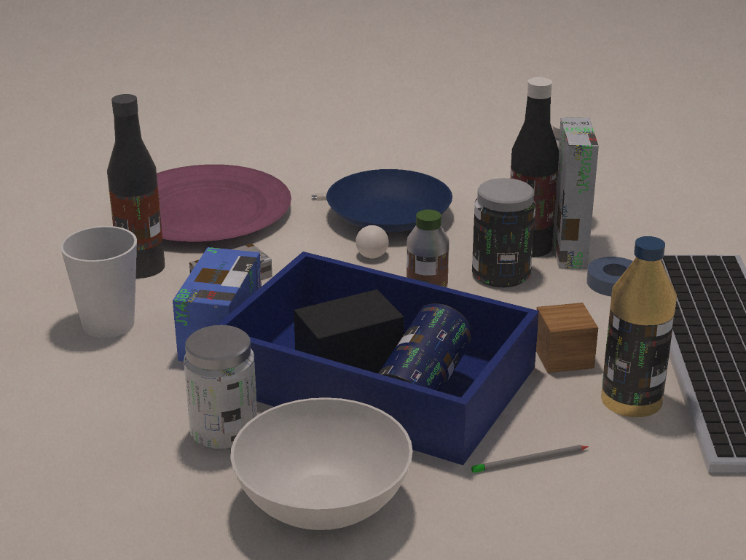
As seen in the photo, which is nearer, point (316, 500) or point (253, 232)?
point (316, 500)

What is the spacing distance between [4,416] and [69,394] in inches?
2.91

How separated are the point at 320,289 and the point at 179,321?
18.6 centimetres

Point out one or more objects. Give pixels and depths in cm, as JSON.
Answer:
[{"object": "cup", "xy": [103, 278], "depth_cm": 147.1}, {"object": "pen", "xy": [527, 458], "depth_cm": 131.1}]

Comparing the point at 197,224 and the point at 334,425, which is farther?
the point at 197,224

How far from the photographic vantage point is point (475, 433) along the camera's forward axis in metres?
1.323

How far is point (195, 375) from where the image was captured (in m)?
1.290

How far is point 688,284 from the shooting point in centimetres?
159.5

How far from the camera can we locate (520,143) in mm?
1628

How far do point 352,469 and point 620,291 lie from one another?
0.330 metres

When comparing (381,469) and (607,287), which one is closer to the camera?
(381,469)

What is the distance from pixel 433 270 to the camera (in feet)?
5.138

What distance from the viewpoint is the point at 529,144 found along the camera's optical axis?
1619mm

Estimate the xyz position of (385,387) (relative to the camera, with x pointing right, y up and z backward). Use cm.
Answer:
(1.2, -10.9, -131.3)

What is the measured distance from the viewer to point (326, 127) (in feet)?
6.758

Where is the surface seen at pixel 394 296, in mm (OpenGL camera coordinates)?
(25, -19, -1502)

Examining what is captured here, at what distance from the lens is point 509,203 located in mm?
1560
